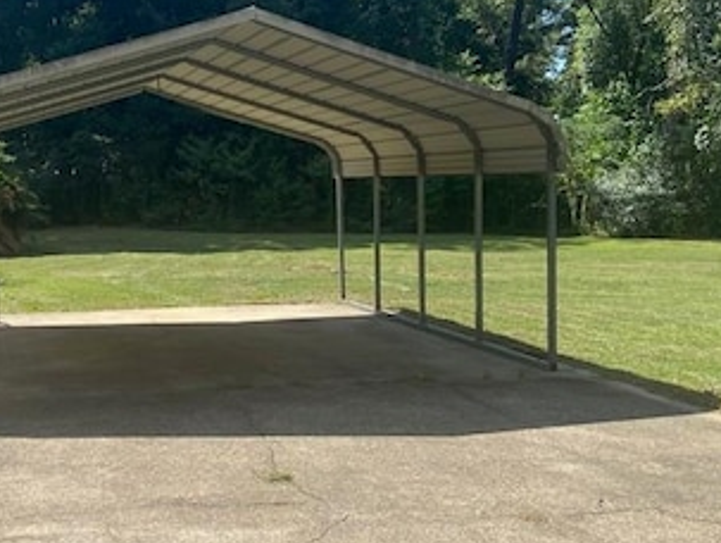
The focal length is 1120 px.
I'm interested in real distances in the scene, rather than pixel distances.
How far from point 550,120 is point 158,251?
651 inches

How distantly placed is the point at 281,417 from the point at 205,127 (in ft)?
90.8

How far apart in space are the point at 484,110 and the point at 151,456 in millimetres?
4637

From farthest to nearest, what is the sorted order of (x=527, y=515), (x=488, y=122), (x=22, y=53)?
(x=22, y=53) → (x=488, y=122) → (x=527, y=515)

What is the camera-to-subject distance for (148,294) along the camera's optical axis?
16.1 m

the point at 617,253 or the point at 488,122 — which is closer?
the point at 488,122

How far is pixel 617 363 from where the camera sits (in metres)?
10.1

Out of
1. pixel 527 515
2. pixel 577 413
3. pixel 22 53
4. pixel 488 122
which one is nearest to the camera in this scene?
pixel 527 515

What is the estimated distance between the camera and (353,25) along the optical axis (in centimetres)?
3568

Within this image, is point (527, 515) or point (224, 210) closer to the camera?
point (527, 515)

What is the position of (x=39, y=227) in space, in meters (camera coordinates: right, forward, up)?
(-8.86, 30.25, 1.21)

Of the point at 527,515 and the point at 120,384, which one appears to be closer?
the point at 527,515

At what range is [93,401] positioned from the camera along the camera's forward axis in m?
8.04

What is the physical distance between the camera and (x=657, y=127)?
102ft

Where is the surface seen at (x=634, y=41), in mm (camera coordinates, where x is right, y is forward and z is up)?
(8180, 34583, 6925)

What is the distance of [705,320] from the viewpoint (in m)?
13.3

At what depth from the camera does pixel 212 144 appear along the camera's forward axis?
110 feet

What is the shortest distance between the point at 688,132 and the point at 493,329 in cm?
1939

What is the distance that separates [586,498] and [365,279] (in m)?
12.8

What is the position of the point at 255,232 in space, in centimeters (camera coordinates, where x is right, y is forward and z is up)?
(-296, 3146, 111)

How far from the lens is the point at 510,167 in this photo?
33.6 feet

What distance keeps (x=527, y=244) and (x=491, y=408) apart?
66.4ft

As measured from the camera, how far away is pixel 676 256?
23684mm
